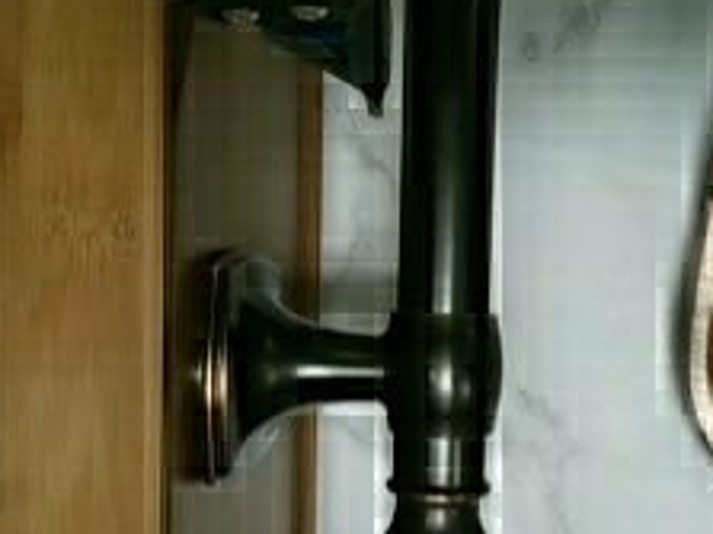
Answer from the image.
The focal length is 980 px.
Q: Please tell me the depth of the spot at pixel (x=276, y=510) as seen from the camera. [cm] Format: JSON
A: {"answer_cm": 26.8}
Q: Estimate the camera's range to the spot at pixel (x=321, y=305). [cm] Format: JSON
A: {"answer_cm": 30.5}
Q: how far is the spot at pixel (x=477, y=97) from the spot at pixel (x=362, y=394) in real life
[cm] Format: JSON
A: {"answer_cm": 7.2}
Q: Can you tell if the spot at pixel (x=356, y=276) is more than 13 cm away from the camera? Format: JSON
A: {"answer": true}
